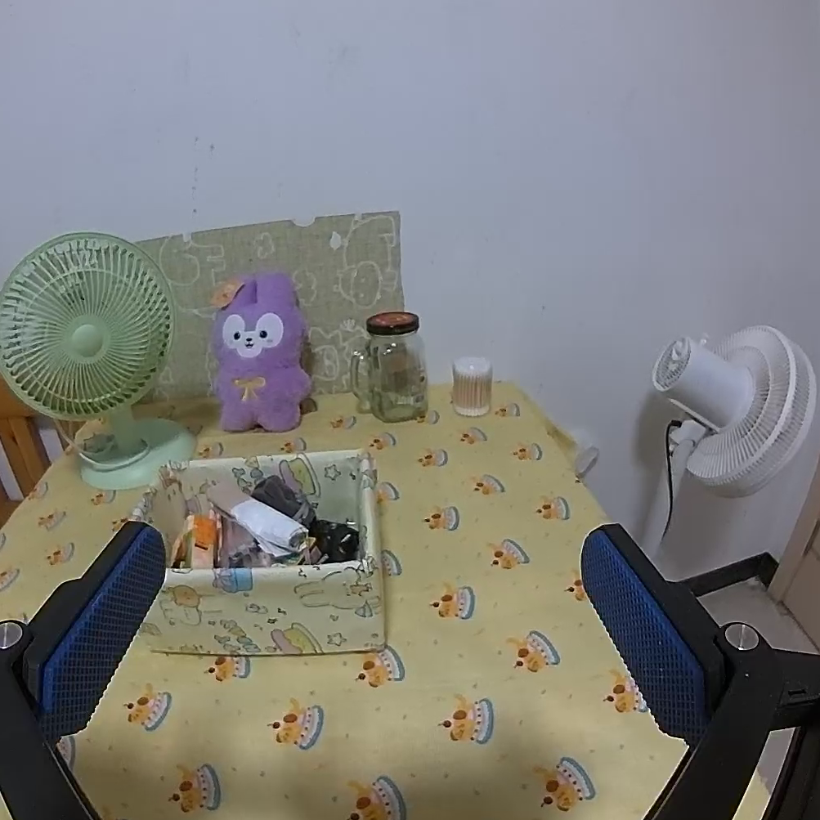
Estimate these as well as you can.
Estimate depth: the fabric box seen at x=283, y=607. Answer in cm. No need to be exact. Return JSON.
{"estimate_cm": 32}
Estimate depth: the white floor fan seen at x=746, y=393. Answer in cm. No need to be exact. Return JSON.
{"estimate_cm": 62}
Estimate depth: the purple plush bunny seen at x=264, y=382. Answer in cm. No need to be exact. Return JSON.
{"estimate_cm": 68}
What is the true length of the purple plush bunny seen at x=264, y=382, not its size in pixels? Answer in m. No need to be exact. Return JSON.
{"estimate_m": 0.23}
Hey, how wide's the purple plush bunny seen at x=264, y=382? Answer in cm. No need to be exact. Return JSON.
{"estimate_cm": 12}
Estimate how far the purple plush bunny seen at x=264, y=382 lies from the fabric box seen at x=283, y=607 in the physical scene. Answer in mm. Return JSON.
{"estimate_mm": 404}
